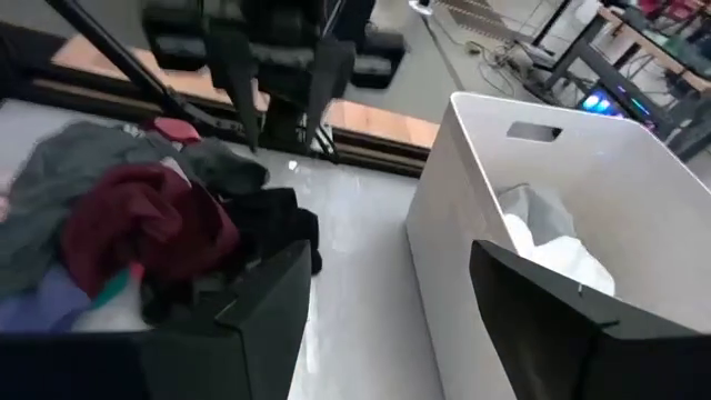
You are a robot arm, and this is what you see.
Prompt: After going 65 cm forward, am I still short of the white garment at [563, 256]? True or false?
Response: false

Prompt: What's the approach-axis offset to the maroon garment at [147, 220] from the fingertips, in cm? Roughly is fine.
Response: Along where the gripper points, the separation between its tips and the maroon garment at [147, 220] is 18 cm.

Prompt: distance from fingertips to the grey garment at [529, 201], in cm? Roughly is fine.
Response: The straight-line distance between the gripper tips and the grey garment at [529, 201] is 41 cm.

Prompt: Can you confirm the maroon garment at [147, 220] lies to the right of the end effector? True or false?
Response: false

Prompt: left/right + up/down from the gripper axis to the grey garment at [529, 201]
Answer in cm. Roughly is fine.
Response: To center the grey garment at [529, 201] on the tool axis, the gripper moves 21 cm right and 11 cm down.

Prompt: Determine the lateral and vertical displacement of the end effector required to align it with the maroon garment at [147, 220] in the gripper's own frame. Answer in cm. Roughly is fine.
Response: To line the gripper up with the maroon garment at [147, 220] in its own frame, it should move 19 cm left and 7 cm down.

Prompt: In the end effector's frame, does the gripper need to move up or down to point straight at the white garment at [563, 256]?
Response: In the tool frame, the vertical direction toward the white garment at [563, 256] is down.

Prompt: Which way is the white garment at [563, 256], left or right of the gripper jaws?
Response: Compared with the jaws, the white garment at [563, 256] is off to the right.

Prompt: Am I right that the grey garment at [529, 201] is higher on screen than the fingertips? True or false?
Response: True.

